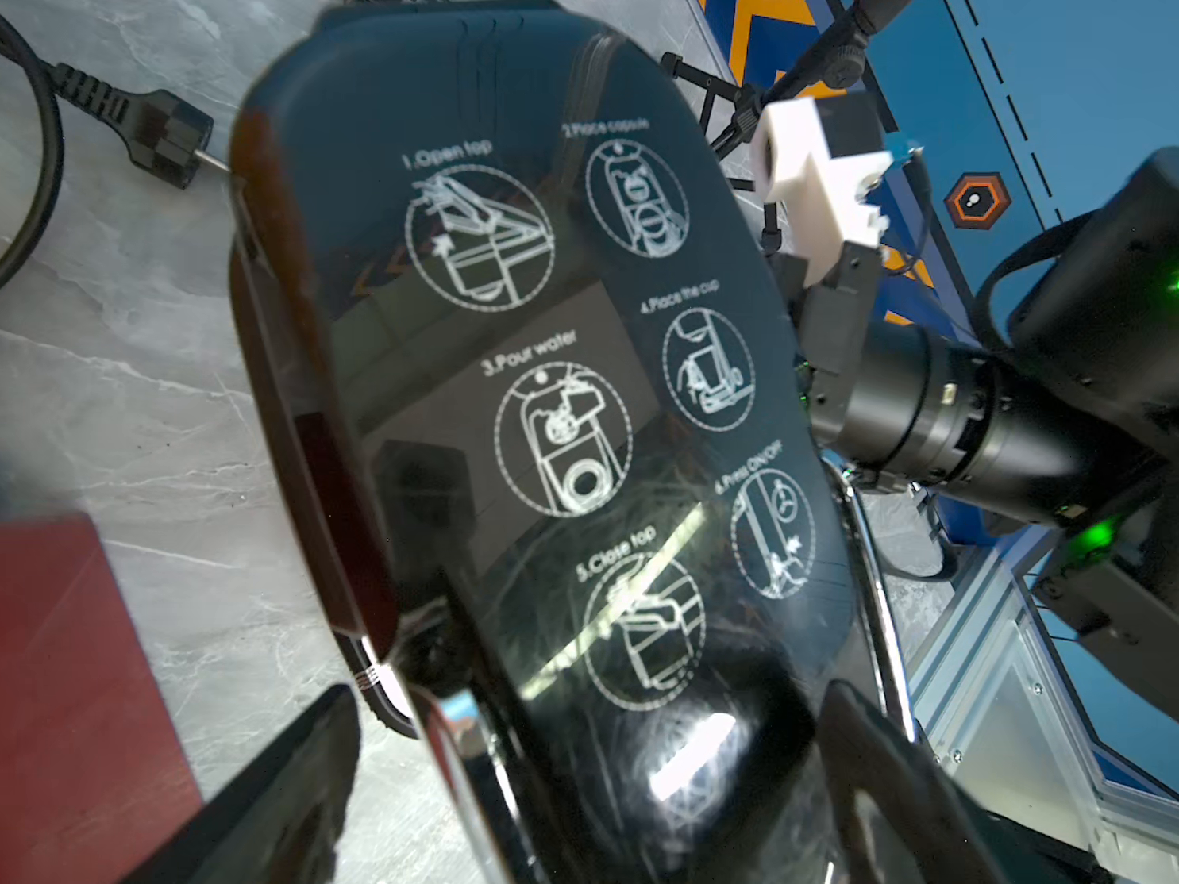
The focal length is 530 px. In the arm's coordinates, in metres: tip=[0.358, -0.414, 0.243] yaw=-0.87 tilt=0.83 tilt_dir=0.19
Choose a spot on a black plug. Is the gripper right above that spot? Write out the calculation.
Black plug: at (166, 129)
Where the gripper would land: (592, 710)
Error right in the picture ≈ -0.122 m
Error up in the picture ≈ 0.204 m
Picture right, in the arm's axes = (cos(yaw), sin(yaw)) = (cos(-0.87), sin(-0.87)) = (0.645, -0.764)
Picture up, in the arm's axes = (-sin(yaw), cos(yaw)) = (0.764, 0.645)
Move = error right · picture right + error up · picture up = -0.122 · (0.645, -0.764) + 0.204 · (0.764, 0.645) = (0.077, 0.225) m
Target = tip + move = (0.358, -0.414) + (0.077, 0.225) = (0.435, -0.189) m
Length of the move = √(0.077² + 0.225²) = 0.238 m
Lined up (within 0.02 m)? 0.238 ≥ 0.02, so no
